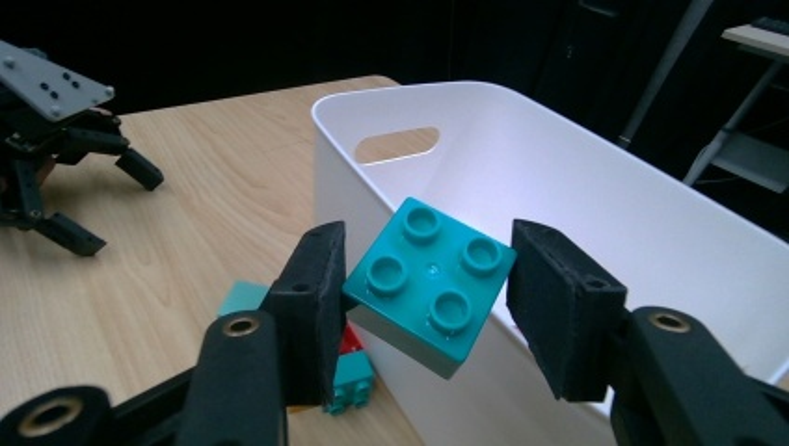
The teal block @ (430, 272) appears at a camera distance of 9.1 centimetres.
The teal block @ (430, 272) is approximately 3.0 centimetres in width.
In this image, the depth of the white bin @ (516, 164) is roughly 34.4 centimetres.
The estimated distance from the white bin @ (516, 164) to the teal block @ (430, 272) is 27.7 centimetres.
